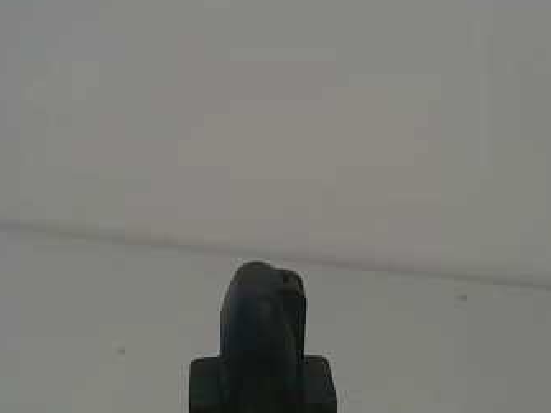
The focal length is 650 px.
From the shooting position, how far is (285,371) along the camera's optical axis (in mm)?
152

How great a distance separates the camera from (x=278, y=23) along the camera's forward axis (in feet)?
1.68

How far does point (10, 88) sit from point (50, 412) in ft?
1.01

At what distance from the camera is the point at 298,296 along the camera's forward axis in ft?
0.51

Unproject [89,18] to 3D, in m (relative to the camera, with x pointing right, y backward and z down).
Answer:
(-0.152, -0.526, -0.153)

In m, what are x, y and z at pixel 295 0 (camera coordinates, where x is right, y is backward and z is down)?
(0.014, -0.504, -0.156)

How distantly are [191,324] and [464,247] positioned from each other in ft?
0.84

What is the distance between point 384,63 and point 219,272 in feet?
0.69

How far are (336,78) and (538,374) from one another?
267mm

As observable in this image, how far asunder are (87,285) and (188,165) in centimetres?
14.7

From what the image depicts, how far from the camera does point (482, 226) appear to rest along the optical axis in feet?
1.85

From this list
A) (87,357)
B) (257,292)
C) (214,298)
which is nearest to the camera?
(257,292)

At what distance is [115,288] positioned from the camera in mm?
487

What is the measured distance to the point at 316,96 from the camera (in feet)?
1.76

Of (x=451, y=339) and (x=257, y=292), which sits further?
(x=451, y=339)

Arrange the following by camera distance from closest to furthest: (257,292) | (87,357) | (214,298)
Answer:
(257,292), (87,357), (214,298)

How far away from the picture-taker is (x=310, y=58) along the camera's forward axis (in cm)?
52.4

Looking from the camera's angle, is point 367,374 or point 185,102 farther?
point 185,102

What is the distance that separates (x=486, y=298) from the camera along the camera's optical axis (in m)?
0.52

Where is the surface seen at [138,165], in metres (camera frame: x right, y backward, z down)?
(-0.123, -0.579, -0.037)

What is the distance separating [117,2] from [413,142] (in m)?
0.27

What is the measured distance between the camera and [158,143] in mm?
570
